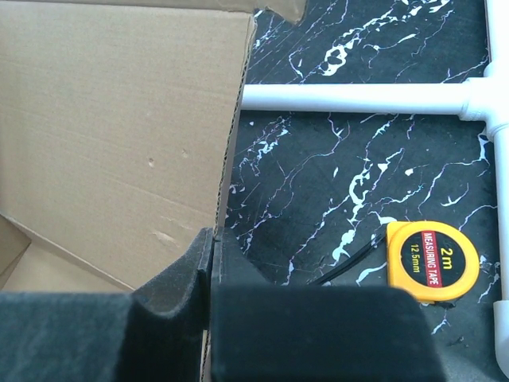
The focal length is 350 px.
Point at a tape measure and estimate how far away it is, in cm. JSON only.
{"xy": [432, 255], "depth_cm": 23.7}
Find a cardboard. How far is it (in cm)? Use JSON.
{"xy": [81, 91], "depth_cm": 21.7}
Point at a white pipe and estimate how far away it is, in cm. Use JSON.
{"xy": [498, 99], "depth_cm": 26.2}
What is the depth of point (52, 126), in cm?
24.0
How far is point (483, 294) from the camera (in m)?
0.236
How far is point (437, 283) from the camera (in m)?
0.229
